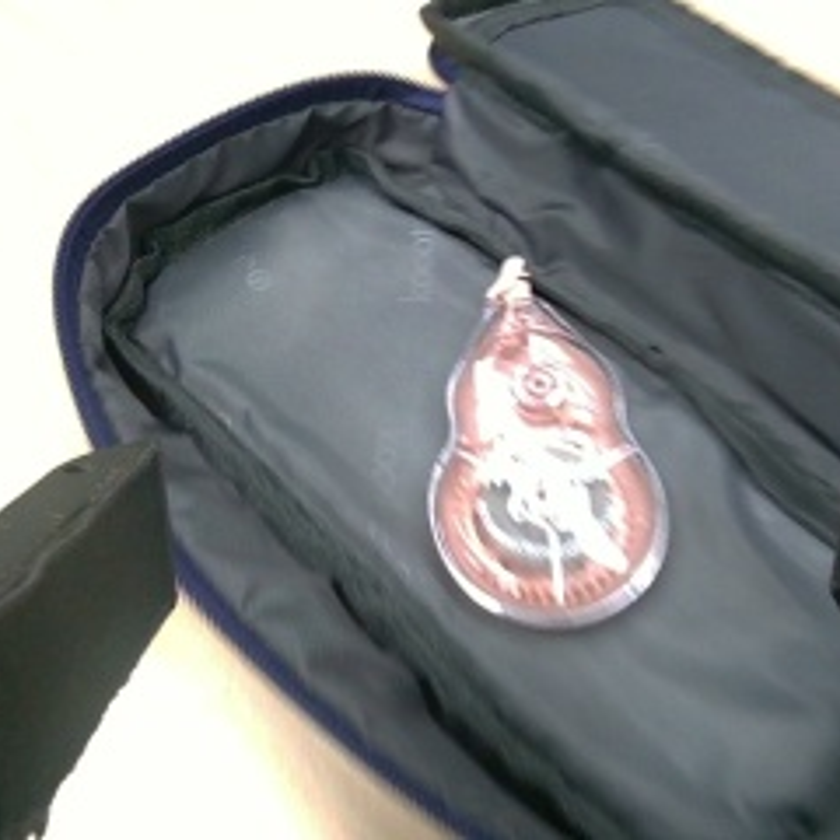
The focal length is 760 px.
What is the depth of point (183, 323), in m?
0.201
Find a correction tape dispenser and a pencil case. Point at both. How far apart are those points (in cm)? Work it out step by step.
Correction tape dispenser: at (544, 474), depth ≈ 18.5 cm
Pencil case: at (677, 435), depth ≈ 19.1 cm
Gap across the image ≈ 3.5 cm
Depth gap = 19.1 − 18.5 = 0.6 cm
Total distance = √(gap across the image² + depth gap²) = √(3.5² + 0.6²) = 3.6 cm
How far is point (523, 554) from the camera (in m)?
0.178
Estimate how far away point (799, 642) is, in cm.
17.0
